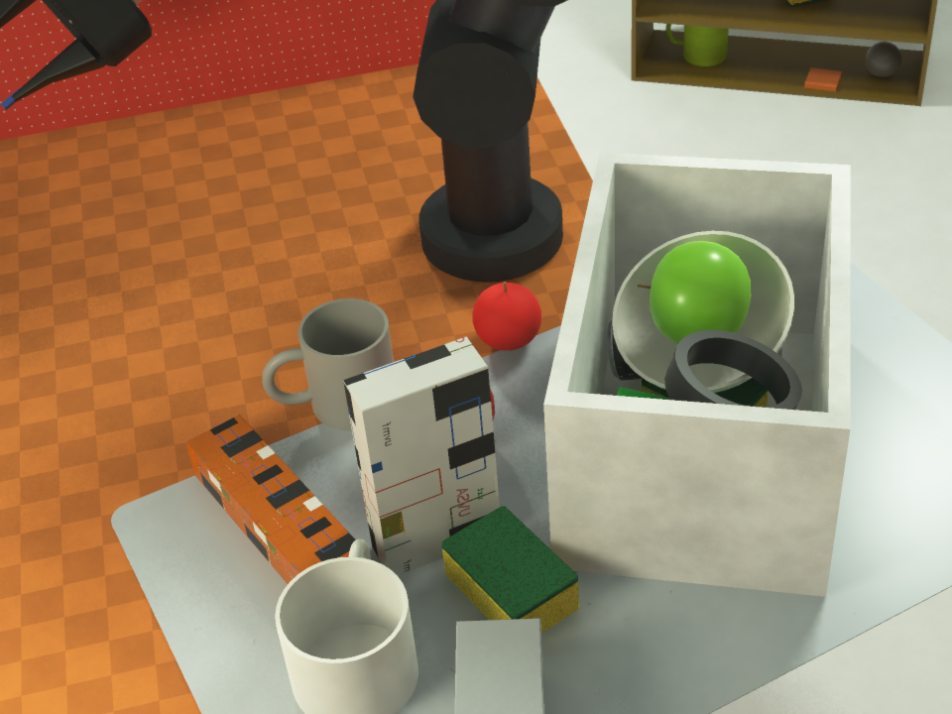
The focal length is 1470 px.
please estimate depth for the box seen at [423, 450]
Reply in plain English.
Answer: 40.5 inches, roughly.
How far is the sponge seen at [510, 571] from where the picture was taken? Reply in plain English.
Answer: Roughly 41.2 inches from the viewpoint.
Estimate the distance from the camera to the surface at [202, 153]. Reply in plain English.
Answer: Roughly 61.0 inches from the viewpoint.
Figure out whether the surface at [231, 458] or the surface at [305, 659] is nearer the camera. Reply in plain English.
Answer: The surface at [305, 659], by the look of it.
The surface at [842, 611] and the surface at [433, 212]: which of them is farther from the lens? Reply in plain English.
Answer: I think the surface at [433, 212].
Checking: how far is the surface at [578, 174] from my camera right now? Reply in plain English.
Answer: Estimated at 58.1 inches.
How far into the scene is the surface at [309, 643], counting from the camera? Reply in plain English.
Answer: 41.4 inches.
